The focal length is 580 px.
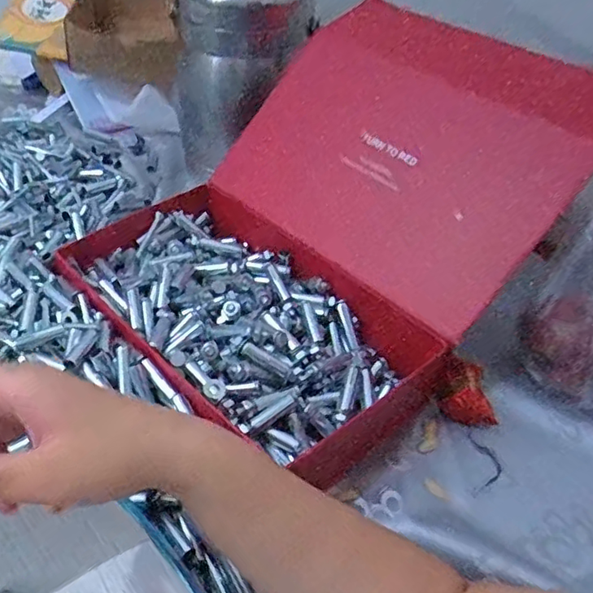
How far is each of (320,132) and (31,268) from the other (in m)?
0.302

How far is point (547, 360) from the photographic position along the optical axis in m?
0.518

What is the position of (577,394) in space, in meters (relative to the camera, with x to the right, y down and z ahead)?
(0.235, 0.084, 0.512)

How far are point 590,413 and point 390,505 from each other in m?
0.205

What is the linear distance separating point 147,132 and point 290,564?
655 mm

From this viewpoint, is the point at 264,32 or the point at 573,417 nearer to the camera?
the point at 573,417

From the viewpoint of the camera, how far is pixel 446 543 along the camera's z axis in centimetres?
40.0

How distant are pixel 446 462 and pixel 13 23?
846 mm

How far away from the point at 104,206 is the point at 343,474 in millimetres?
416

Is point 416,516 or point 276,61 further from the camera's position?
point 276,61

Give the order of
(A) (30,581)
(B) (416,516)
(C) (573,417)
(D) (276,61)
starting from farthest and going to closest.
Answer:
(D) (276,61) > (C) (573,417) > (B) (416,516) > (A) (30,581)

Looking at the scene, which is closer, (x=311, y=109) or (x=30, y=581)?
(x=30, y=581)

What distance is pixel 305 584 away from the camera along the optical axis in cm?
27.9

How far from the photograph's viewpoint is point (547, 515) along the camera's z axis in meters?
0.444

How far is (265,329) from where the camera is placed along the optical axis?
1.509ft

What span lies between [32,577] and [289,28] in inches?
22.26

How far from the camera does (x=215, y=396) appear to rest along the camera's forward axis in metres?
0.424

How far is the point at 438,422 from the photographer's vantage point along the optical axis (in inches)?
19.21

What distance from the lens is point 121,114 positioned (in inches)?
31.58

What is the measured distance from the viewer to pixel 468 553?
0.395 meters

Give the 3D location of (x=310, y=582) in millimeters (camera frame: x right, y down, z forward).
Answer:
(7, 142, 279)

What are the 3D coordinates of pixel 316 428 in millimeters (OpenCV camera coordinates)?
(14, 102, 443)

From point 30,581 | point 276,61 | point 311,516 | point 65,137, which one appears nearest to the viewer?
point 311,516
